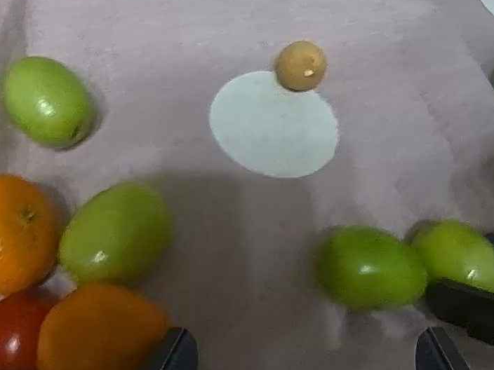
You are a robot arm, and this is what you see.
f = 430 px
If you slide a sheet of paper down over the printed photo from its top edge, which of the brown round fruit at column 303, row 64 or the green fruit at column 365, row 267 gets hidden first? the brown round fruit
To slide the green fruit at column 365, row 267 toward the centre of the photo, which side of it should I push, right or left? right
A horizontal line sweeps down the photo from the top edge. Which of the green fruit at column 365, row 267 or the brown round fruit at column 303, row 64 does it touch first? the brown round fruit
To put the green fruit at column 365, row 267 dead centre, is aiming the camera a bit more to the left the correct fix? no
